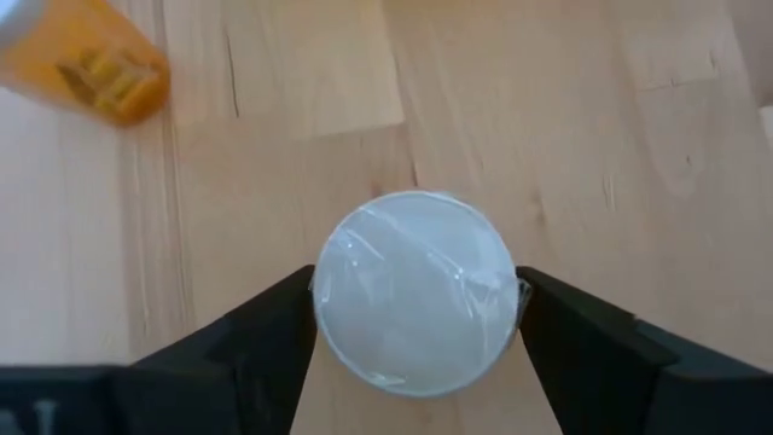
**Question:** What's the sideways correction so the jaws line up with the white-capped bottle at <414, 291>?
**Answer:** left 0.004 m

